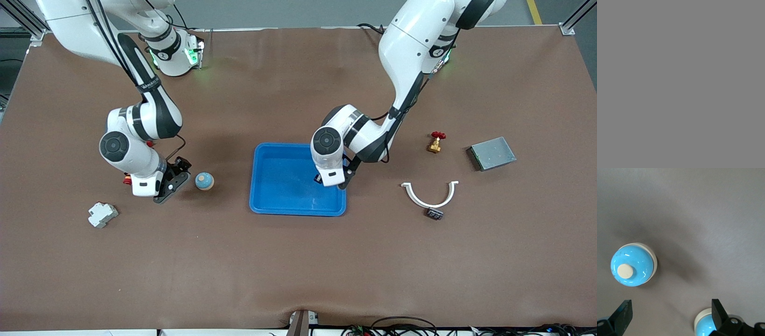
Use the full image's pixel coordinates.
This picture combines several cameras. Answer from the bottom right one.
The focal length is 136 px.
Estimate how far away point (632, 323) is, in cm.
22.9
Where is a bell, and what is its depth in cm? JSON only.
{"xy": [632, 265], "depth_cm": 17.3}
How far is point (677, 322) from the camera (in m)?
0.224
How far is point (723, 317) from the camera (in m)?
0.114
